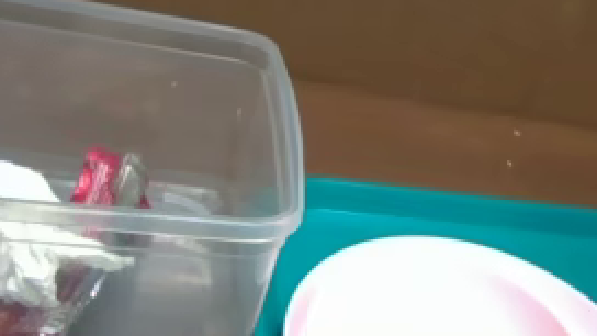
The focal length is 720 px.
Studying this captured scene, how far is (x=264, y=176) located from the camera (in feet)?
1.012

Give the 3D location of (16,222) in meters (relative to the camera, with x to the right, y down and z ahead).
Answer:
(-0.084, 0.017, 0.231)

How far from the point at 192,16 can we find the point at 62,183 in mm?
224

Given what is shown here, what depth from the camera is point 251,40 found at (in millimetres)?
384

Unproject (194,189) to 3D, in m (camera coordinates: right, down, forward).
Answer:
(-0.058, 0.013, 0.425)

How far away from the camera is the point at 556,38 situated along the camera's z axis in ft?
2.021

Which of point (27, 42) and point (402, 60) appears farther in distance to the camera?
point (402, 60)

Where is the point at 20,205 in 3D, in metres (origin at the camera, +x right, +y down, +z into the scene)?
(-0.082, 0.011, 0.229)

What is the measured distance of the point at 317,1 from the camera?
58.9cm

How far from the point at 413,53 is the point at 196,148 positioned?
268mm

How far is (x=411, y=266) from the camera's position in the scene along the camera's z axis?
0.324 metres

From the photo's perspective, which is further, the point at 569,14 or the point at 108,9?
the point at 569,14

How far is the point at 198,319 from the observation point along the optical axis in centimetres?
26.4

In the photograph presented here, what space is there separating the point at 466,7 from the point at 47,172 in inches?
14.15

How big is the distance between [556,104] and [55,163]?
444 mm

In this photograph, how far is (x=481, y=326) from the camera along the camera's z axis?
0.308 metres

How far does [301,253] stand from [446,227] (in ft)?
0.349

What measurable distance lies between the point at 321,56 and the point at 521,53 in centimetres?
17.9

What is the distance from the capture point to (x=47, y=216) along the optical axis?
231mm

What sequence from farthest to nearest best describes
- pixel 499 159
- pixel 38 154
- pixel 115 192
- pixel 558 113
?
pixel 558 113
pixel 499 159
pixel 38 154
pixel 115 192

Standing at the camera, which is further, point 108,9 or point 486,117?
point 486,117

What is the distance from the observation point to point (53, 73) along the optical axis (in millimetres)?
394

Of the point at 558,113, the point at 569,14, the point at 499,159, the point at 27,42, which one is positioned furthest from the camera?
the point at 558,113
